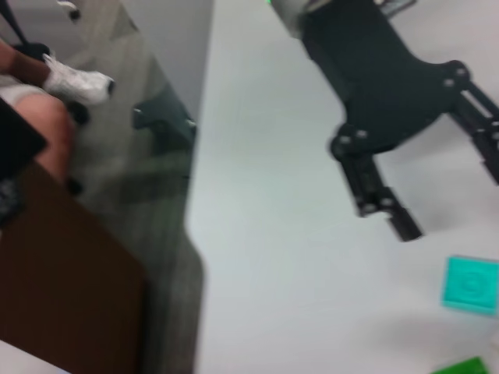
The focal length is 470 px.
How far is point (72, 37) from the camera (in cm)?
201.4
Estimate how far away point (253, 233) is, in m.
0.375
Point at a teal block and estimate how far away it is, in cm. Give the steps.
Location: (470, 290)
Endpoints: (468, 310), (476, 259)
Size in the image = √((476 - 468)² + (310 - 259)²) = 52 px
Actual size ≈ 3.3 cm
Depth = focal length · actual size / size in the image = 470 · 3.3 / 52 = 29.8 cm
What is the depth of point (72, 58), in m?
1.994
